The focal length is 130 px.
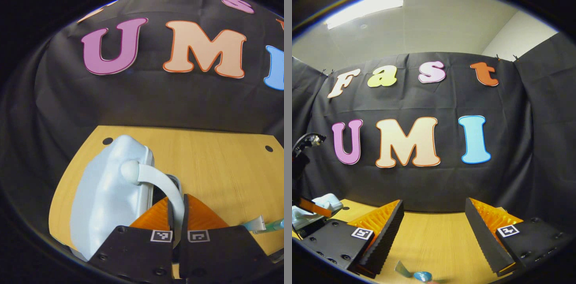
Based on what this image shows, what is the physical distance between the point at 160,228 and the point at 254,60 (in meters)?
0.659

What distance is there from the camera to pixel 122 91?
1.695 feet

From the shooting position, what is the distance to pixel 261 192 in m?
0.260

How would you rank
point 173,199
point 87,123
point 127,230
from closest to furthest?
point 127,230
point 173,199
point 87,123

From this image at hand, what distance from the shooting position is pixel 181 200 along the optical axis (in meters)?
0.111

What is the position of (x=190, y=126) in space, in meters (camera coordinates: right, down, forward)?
(0.239, -0.091, 0.593)

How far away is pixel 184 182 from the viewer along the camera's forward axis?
387 mm

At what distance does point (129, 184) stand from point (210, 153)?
1.451 feet

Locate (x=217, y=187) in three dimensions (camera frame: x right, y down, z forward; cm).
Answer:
(24.3, 17.8, 34.1)

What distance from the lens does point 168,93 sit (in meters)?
0.489

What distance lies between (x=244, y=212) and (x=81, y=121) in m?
0.894

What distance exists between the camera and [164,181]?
0.122m

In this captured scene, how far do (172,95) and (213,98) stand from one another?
0.182 metres

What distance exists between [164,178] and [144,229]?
65 mm

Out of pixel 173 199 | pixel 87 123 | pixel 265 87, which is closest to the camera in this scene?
pixel 173 199

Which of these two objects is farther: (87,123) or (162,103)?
(87,123)

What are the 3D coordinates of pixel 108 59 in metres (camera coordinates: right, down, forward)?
(-0.171, -0.372, 0.402)

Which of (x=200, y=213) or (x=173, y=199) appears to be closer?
(x=200, y=213)

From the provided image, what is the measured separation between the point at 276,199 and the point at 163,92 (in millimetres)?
682

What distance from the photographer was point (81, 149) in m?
0.597

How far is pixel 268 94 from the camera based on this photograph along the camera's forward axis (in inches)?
13.02

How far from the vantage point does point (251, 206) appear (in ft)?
0.789

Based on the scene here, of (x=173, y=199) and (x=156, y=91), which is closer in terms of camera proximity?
(x=173, y=199)
